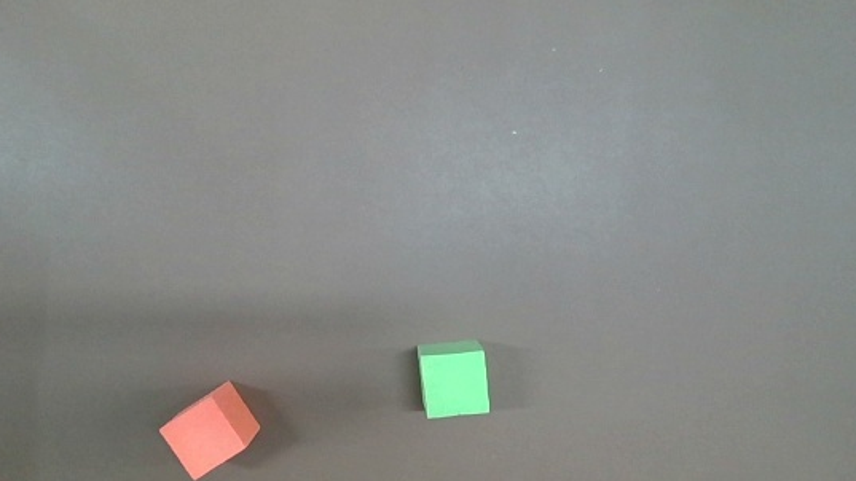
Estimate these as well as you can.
Hey, how wide's the loose orange cube at pixel 211,429? (in cm) Digits only. Answer: 7.9
What distance is there between the loose orange cube at pixel 211,429 and the green cube at pixel 455,379? (in cm) Digits only. Answer: 23.3
What distance separates the green cube at pixel 455,379 from the camera? (in cm) Digits only. Answer: 56.5
